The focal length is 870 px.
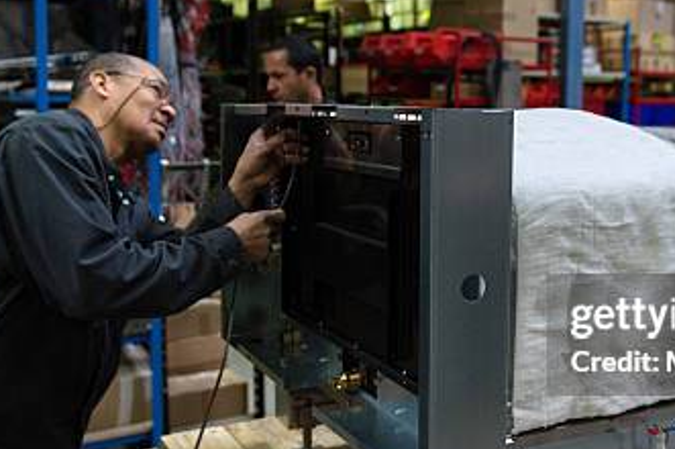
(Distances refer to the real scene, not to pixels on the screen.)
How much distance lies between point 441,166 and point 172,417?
2.85 meters

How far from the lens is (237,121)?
191 cm

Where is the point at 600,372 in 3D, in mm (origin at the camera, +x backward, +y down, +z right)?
(-1238, 216, 383)

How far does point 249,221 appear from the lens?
5.19ft

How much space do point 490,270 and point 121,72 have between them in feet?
3.37

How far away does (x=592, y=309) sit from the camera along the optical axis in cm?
121

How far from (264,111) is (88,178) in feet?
1.19

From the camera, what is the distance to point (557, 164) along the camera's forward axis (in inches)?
47.9

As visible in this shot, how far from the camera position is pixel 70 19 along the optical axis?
4.43 m

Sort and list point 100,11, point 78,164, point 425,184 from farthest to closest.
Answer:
point 100,11, point 78,164, point 425,184

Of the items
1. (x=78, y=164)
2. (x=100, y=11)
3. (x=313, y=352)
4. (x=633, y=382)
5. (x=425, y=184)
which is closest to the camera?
(x=425, y=184)

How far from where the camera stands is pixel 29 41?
4447 millimetres

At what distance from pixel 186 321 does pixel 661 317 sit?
2707 mm

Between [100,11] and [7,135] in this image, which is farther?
[100,11]

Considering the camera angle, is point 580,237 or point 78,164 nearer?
point 580,237

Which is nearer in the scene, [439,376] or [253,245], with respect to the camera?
[439,376]

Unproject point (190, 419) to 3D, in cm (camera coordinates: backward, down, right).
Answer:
(-372, 81, -60)

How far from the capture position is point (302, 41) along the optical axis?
3.57 meters

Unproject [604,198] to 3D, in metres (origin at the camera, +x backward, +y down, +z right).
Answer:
(-1.19, -0.04, 0.38)

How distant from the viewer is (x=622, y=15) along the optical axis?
713cm

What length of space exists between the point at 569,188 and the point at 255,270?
95 centimetres

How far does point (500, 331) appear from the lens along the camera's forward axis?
1.12 metres

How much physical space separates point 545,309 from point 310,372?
752 millimetres
